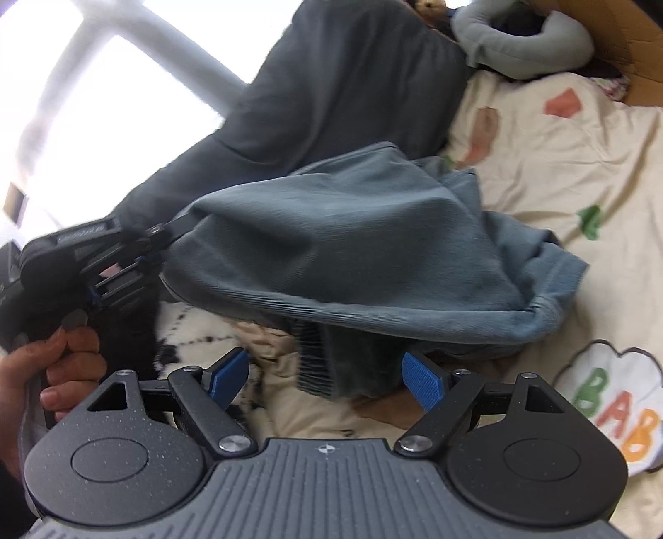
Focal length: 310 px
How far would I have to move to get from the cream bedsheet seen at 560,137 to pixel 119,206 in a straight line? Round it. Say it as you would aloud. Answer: ninety-four centimetres
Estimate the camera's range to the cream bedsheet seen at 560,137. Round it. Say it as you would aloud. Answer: thirty-three centimetres
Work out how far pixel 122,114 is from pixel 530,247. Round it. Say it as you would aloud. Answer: ninety centimetres
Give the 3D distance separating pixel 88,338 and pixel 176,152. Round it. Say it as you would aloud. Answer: sixty-five centimetres
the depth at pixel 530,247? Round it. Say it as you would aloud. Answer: twenty-five centimetres
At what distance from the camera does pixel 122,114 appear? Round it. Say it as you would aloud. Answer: fifty-seven centimetres
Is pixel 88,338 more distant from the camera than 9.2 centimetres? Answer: yes
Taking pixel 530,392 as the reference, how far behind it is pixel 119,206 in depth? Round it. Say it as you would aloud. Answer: fifty-seven centimetres
